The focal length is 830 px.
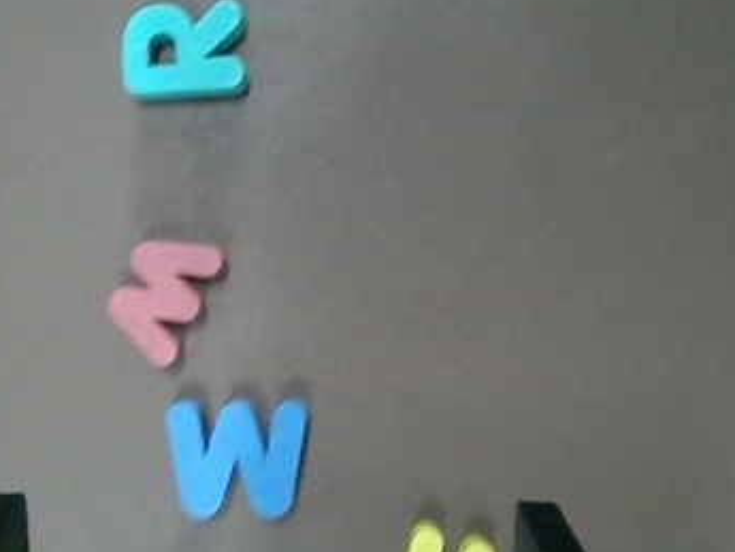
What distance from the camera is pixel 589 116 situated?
0.236 metres

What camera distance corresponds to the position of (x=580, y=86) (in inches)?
9.29

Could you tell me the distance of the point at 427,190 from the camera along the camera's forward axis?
0.772ft

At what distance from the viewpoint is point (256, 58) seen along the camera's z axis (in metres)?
0.234

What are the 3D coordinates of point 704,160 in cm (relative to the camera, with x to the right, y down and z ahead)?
(9.5, -3.3, 23.7)

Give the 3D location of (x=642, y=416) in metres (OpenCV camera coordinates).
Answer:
(0.077, 0.039, 0.237)

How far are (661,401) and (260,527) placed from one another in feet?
0.386

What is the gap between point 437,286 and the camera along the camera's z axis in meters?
0.236

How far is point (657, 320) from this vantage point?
0.778ft

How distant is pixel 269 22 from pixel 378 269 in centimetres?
7.8

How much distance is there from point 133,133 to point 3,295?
2.35 inches

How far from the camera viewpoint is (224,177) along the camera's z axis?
23.4cm

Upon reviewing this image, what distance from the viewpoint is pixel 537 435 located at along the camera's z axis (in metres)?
0.236

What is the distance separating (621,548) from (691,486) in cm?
2.6

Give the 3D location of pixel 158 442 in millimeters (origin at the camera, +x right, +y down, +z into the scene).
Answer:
(-59, 47, 234)

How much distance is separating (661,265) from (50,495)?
18.5 centimetres

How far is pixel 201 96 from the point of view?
232mm

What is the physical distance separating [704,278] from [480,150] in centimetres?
7.2
